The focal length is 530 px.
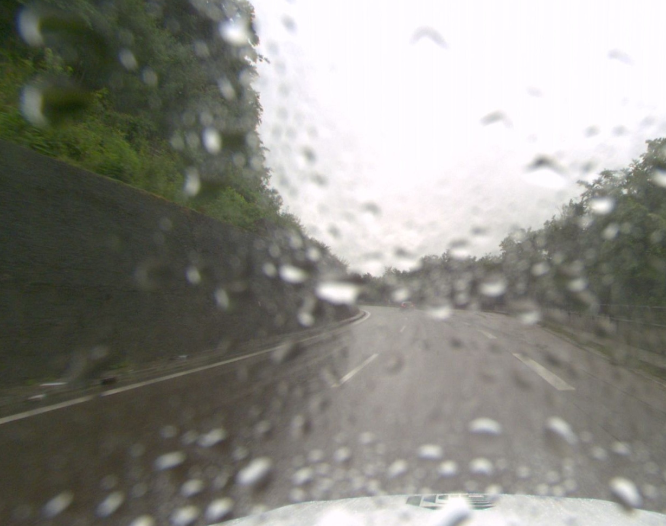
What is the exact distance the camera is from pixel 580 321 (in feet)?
68.3

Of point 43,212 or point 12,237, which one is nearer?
point 12,237

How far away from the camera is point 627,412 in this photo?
6040 mm

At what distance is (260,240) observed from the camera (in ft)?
90.2

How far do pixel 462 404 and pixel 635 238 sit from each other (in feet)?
77.0

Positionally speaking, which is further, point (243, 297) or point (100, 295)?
point (243, 297)

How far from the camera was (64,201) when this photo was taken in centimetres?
1361

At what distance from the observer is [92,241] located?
555 inches

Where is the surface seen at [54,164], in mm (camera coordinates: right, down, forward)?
(-6074, -2161, 13750)

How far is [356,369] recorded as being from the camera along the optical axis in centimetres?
1180

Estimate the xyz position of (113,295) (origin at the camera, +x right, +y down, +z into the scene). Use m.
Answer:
(-5.08, 0.84, 14.11)

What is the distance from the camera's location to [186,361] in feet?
49.0

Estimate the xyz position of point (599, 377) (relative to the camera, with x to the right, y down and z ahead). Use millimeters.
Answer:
(4930, 2082, 8842)

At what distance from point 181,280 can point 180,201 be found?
4717 mm

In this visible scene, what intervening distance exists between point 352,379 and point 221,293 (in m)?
11.0

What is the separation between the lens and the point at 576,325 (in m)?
21.6

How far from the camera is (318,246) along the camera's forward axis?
1751 inches

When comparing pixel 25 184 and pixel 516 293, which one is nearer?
pixel 25 184

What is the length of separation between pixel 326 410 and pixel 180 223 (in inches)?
524

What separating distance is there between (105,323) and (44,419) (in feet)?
20.1

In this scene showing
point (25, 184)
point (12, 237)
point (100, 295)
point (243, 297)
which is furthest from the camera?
point (243, 297)

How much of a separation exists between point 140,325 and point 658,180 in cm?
3896

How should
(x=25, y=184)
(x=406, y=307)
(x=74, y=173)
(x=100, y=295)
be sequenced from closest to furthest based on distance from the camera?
(x=25, y=184) < (x=100, y=295) < (x=74, y=173) < (x=406, y=307)
